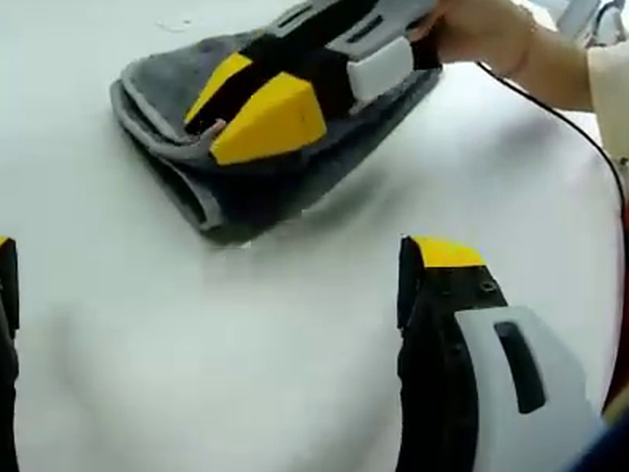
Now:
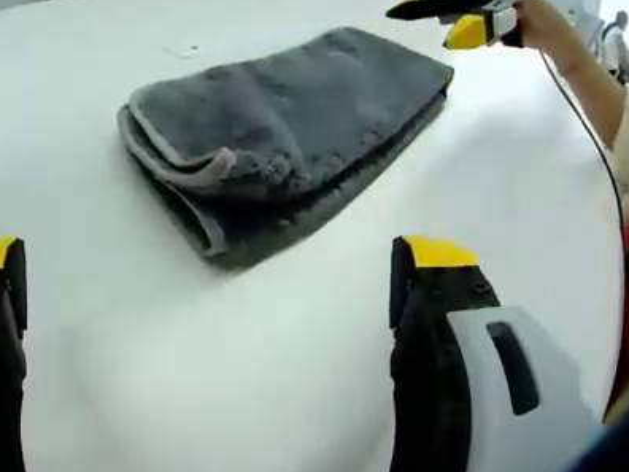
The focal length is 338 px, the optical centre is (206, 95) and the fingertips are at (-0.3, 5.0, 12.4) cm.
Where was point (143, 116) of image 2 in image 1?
[136, 91]
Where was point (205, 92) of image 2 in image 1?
[198, 64]
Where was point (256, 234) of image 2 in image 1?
[252, 206]
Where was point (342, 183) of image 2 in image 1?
[340, 154]
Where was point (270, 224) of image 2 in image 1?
[267, 196]
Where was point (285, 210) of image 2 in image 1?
[282, 182]
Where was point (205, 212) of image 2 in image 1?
[200, 184]
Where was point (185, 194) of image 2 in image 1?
[179, 167]
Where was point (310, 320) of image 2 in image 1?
[309, 294]
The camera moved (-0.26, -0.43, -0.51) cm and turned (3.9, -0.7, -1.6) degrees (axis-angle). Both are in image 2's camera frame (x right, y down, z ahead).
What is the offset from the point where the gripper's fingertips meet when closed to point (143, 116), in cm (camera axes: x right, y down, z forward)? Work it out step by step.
Match in image 1: (136, 91)
Lens distortion: small
Corrected for the turn = (136, 91) rotated by (-3.9, 0.7, 1.6) degrees = (140, 112)
Parallax in y = 112 − 116 = -4 px, too small to triangulate
Depth by eye ≈ 24.2 cm
Right of the camera = (x − centre x) × depth ÷ focal length = (143 − 206) × 24.2 ÷ 338 = -4.5 cm
Down from the camera = (y − centre y) × depth ÷ focal length = (116 − 95) × 24.2 ÷ 338 = 1.5 cm
Offset = (right, down, depth) − fingertips = (-4.5, 1.5, 24.2) − (-0.3, 5.0, 12.4) = (-4.2, -3.5, 11.8) cm
Is that point where the fingertips would close? no
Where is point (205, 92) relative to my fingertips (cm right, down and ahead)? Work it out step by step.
Match in image 1: (198, 64)
Lens distortion: small
Corrected for the turn = (198, 64) rotated by (-3.9, 0.7, 1.6) degrees = (203, 87)
Parallax in y = 87 − 92 = -5 px, too small to triangulate
Depth by eye ≈ 28.4 cm
Right of the camera = (x − centre x) × depth ÷ focal length = (205 − 206) × 28.4 ÷ 338 = -0.1 cm
Down from the camera = (y − centre y) × depth ÷ focal length = (92 − 95) × 28.4 ÷ 338 = -0.3 cm
Offset = (right, down, depth) − fingertips = (-0.1, -0.3, 28.4) − (-0.3, 5.0, 12.4) = (0.2, -5.3, 16.0) cm
Is that point where the fingertips would close? no
